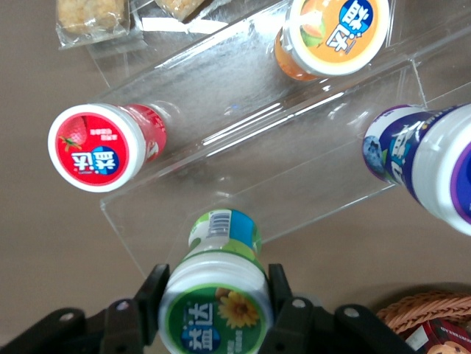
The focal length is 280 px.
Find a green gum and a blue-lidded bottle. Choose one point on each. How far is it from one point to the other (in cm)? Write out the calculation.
Green gum: pixel (217, 299), depth ≈ 12.1 cm
Blue-lidded bottle: pixel (430, 166), depth ≈ 11.5 cm
Offset in the image plane ≈ 10.4 cm
Depth offset = 12.1 - 11.5 = 0.6 cm
Total distance = √(offset in the image plane² + depth offset²) = √(10.4² + 0.6²) = 10.4 cm
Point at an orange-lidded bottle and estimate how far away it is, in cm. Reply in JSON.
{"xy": [335, 33], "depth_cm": 15.3}
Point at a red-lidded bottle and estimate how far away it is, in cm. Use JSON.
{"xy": [99, 147], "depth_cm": 17.1}
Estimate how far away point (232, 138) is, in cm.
20.0
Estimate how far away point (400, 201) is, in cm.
35.2
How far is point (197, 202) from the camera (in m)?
0.21
